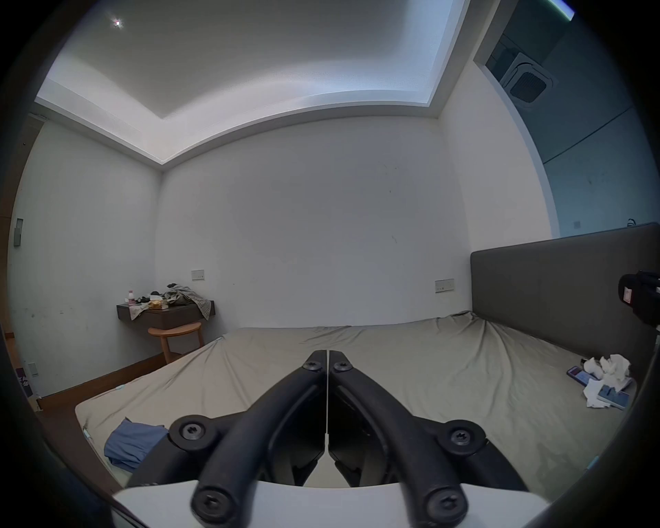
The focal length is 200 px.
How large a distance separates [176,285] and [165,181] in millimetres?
1410

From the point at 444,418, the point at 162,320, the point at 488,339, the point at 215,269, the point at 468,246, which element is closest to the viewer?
the point at 444,418

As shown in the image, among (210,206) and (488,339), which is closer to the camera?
(488,339)

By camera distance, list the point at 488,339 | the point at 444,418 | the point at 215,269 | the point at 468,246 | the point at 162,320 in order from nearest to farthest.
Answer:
the point at 444,418 < the point at 488,339 < the point at 162,320 < the point at 468,246 < the point at 215,269

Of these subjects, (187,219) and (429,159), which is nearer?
(429,159)

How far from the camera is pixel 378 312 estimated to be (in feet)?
4.81

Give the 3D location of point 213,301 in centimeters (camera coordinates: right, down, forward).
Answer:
(-109.9, 34.5, 162.3)

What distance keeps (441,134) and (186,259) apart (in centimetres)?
285.8

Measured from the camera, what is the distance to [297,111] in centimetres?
143.2

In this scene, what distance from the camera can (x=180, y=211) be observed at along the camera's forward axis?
1695 mm

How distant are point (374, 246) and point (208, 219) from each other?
157.5 centimetres

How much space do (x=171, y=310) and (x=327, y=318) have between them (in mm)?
1240

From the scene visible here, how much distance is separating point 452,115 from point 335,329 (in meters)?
2.11

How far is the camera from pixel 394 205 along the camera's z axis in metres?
1.47

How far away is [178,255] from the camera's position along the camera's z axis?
168.3cm

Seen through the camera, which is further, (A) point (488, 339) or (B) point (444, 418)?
(A) point (488, 339)

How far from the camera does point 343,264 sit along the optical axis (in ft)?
4.93

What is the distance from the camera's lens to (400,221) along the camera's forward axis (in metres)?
1.46

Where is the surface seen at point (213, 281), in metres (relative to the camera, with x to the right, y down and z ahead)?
(-1.089, 0.152, 1.625)

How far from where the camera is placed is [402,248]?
4.774 ft

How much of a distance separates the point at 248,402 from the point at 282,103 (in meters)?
2.38

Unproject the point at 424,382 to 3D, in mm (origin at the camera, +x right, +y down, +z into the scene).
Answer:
(359, 451, 607)

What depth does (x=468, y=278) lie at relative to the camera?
1380mm
